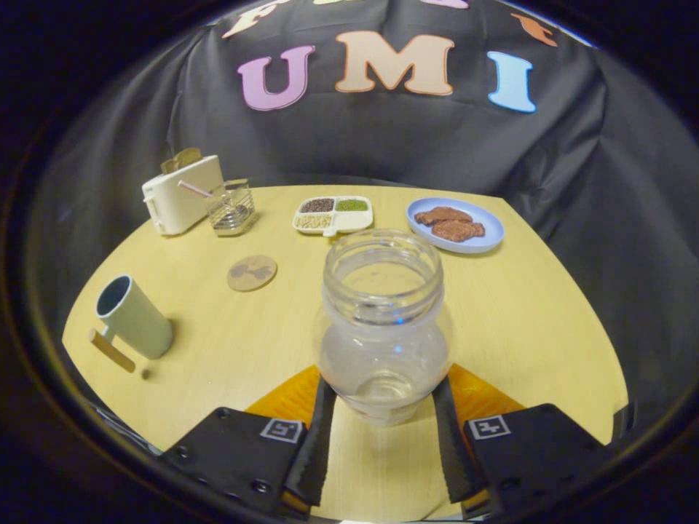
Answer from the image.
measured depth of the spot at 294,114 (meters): 0.65
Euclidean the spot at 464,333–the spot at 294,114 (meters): 0.86
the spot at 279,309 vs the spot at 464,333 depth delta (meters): 0.05
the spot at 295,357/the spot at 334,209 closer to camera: spot at 295,357
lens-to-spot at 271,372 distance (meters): 0.22
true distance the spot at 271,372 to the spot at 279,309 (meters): 0.10
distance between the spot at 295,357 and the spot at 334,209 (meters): 0.35
